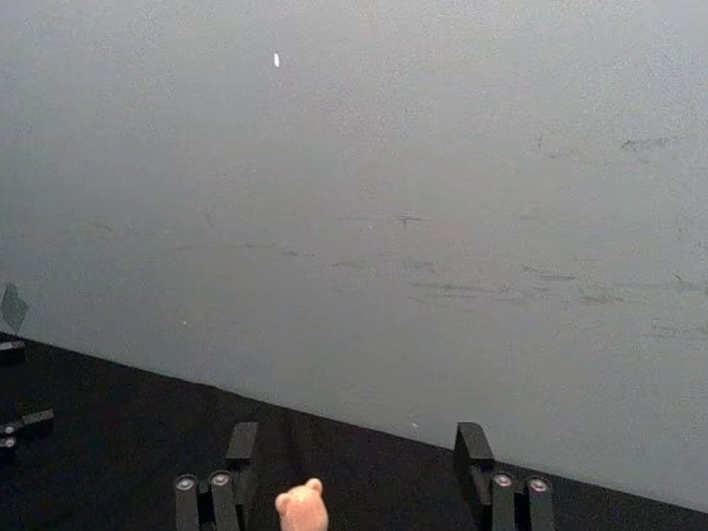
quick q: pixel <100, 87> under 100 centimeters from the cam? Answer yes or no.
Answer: Yes.
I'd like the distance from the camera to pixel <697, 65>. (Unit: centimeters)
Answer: 34.7
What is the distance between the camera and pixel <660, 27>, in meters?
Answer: 0.349
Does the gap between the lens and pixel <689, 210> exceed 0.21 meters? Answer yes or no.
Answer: Yes.
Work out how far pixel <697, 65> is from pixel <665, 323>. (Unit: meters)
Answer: 0.185
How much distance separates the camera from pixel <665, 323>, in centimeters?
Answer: 39.0
